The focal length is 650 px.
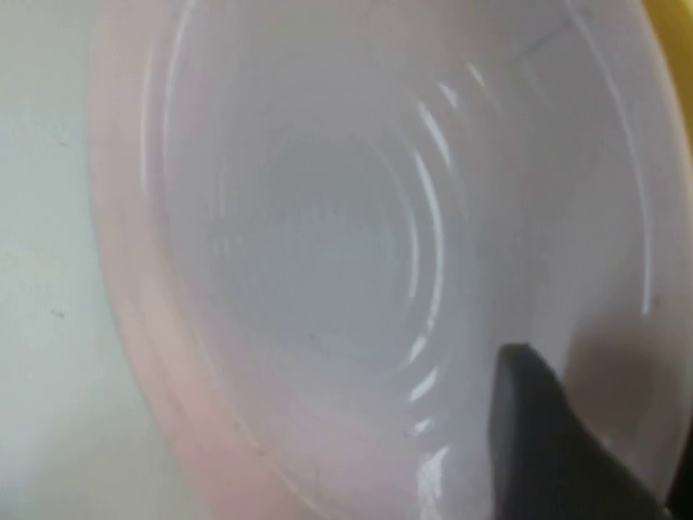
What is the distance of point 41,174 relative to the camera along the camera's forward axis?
30.3 cm

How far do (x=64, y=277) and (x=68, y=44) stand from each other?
10.4 cm

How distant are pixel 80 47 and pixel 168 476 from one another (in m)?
0.189

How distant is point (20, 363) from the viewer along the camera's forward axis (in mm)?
331

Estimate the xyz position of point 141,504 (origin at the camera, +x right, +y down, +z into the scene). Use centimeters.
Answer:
(-9.1, 11.0, 30.5)

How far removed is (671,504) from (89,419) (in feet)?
0.898

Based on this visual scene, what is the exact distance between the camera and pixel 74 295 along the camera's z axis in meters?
0.306

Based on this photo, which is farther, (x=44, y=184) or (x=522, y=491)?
(x=44, y=184)

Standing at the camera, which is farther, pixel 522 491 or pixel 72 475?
pixel 72 475

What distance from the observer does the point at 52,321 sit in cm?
31.6

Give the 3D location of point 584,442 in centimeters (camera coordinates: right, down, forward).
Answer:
(3.0, 2.2, 8.1)

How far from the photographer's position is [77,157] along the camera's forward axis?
29.0 cm

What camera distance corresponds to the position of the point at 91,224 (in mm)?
293

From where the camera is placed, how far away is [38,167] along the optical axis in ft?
0.997

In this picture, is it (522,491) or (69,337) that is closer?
(522,491)

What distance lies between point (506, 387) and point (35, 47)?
273mm

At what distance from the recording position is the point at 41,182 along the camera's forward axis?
11.98 inches

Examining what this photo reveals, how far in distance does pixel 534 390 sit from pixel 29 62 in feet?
0.929

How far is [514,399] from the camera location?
0.098m

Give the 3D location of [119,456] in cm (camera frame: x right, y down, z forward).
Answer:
(-10.2, 8.9, 30.8)

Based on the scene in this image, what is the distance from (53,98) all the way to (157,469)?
0.564 feet
